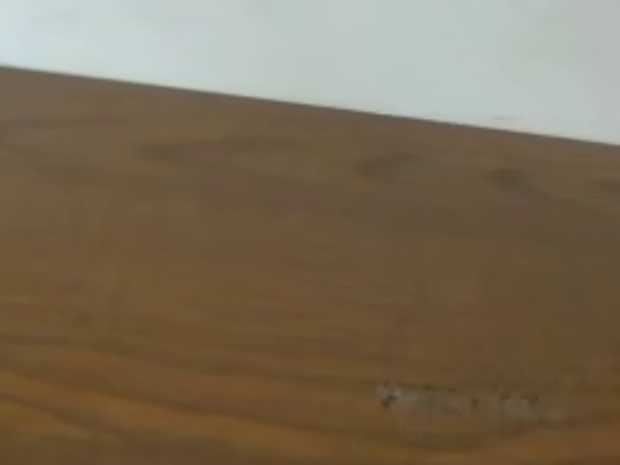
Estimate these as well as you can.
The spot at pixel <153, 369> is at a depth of 0.351 metres.
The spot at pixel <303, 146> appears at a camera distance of 0.536 metres.
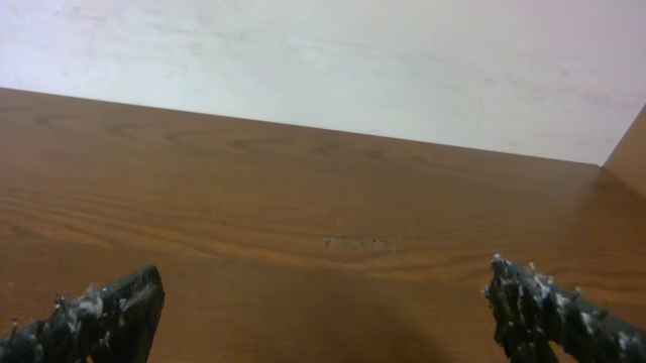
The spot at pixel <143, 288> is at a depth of 0.084 metres.
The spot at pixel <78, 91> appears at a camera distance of 0.573 metres.
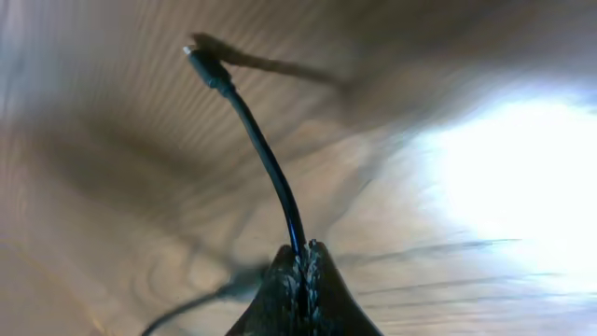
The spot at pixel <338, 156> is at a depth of 0.128 metres.
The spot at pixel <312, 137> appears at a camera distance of 0.130 metres.
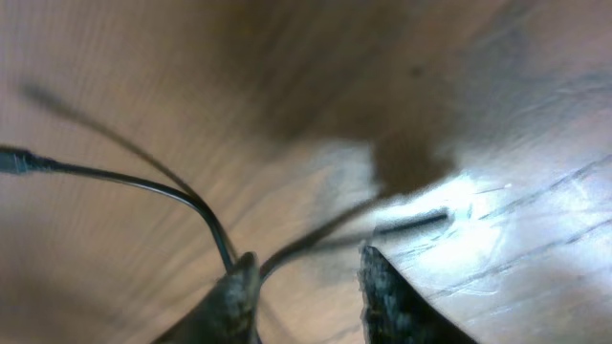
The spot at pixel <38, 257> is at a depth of 0.228 metres.
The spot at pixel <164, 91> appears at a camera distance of 0.131 metres.
